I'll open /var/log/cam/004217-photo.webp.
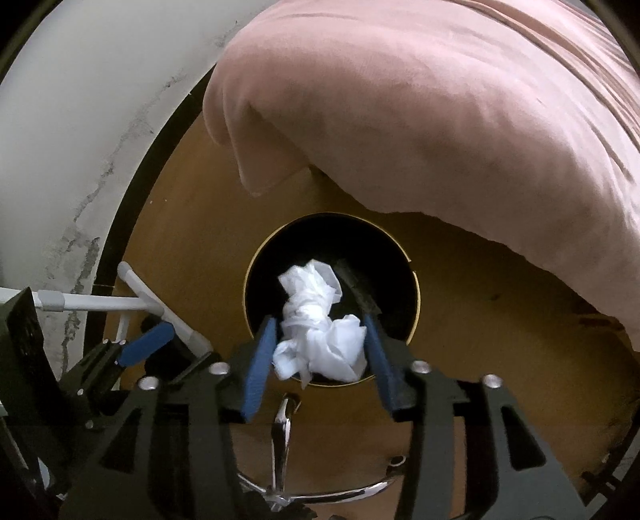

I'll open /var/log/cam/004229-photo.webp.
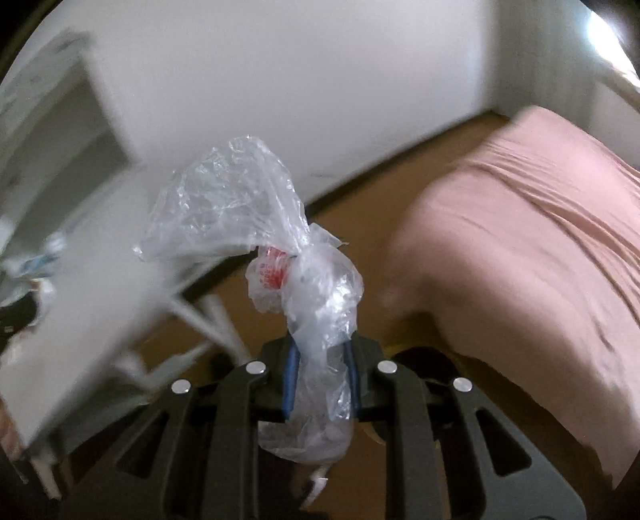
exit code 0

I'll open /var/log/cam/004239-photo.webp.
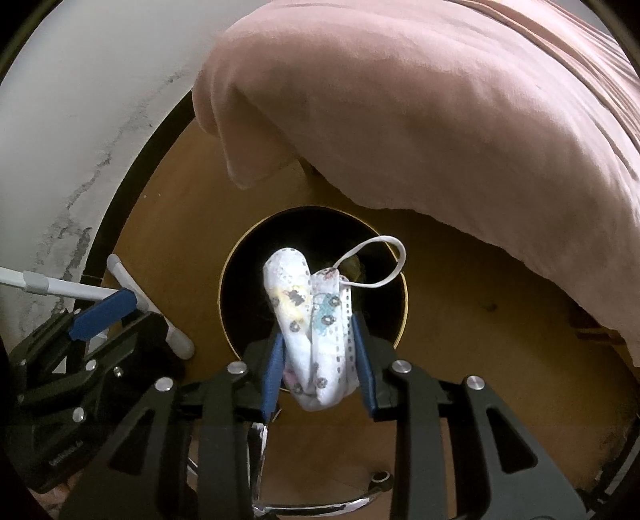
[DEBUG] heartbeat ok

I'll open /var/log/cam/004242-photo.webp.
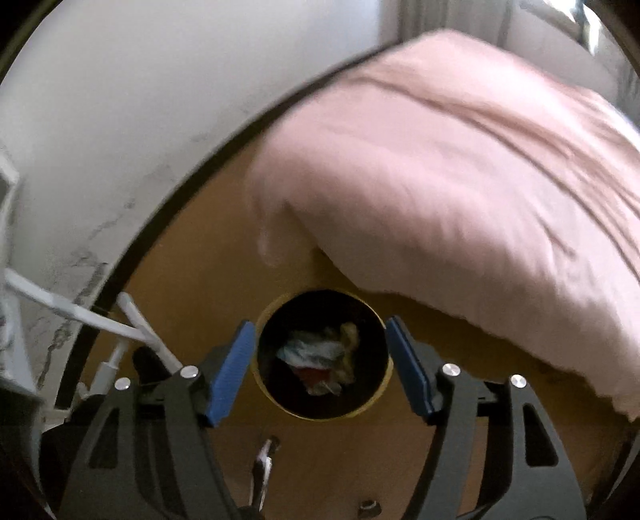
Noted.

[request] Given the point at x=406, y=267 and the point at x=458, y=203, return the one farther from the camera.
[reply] point at x=406, y=267
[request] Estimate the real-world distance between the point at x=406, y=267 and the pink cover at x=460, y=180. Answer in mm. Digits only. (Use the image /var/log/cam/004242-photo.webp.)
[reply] 161
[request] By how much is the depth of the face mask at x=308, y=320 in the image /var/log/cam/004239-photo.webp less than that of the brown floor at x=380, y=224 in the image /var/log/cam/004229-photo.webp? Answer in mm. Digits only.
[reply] 934
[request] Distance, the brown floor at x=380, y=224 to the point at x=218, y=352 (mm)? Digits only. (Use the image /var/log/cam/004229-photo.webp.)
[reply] 827
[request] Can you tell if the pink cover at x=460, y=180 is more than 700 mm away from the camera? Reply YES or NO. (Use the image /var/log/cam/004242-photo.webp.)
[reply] NO
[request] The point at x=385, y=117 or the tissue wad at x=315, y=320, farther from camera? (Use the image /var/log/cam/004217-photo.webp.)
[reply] point at x=385, y=117
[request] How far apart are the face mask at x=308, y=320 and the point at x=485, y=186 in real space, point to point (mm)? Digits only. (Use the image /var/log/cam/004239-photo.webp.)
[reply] 196
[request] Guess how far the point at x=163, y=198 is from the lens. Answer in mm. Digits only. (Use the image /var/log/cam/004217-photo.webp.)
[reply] 705
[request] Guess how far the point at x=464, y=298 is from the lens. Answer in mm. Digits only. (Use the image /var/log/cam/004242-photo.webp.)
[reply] 336
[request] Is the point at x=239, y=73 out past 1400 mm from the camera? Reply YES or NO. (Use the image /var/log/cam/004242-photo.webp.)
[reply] NO
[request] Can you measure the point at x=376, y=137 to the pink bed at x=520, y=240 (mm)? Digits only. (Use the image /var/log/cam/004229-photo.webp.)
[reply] 897
